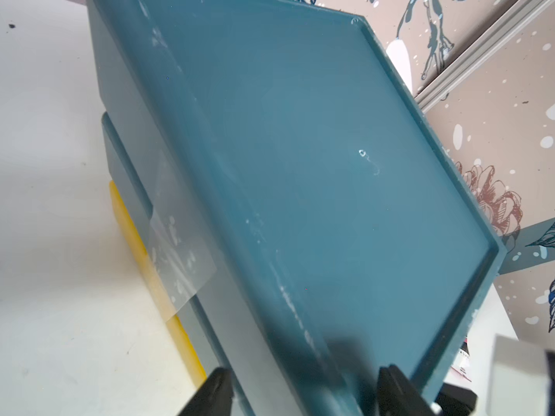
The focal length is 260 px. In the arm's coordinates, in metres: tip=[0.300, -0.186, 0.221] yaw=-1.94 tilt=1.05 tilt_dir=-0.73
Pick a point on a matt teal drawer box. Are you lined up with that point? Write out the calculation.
Matt teal drawer box: at (321, 181)
Spot straight below the gripper: (306, 375)
Offset right in the image ≈ 0.005 m
Offset up in the image ≈ 0.079 m
Image right, in the arm's axes = (cos(yaw), sin(yaw)) = (cos(-1.94), sin(-1.94)) = (-0.361, -0.933)
Image up, in the arm's axes = (-sin(yaw), cos(yaw)) = (0.933, -0.361)
Move = offset right × image right + offset up × image up = 0.005 × (-0.361, -0.933) + 0.079 × (0.933, -0.361) = (0.072, -0.033) m
Goal = tip + move = (0.300, -0.186) + (0.072, -0.033) = (0.372, -0.219) m
Length of the move = √(0.072² + (-0.033)²) = 0.079 m
Lined up (within 0.02 m)? 0.079 ≥ 0.02, so no
